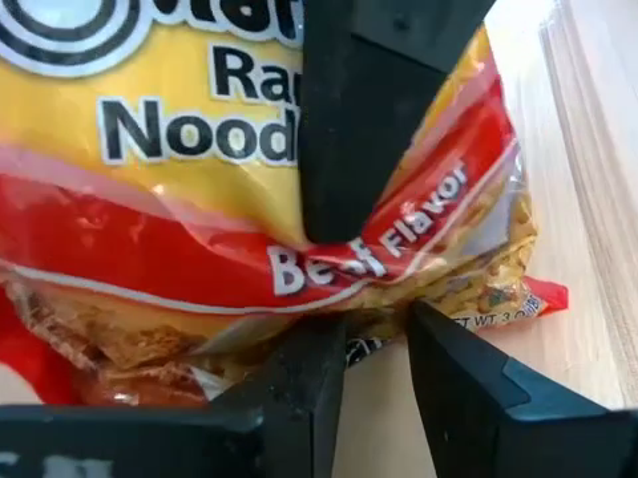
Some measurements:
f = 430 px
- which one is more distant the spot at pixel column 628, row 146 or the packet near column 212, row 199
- the spot at pixel column 628, row 146
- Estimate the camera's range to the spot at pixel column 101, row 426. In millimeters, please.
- ~36 millimeters
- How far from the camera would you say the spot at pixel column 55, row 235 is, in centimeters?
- ~6.8 centimeters
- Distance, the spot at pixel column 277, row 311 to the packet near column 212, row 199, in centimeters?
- ~2.2 centimeters
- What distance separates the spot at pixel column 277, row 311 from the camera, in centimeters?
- ~7.6 centimeters
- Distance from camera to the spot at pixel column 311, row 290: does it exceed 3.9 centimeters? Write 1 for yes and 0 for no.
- 1
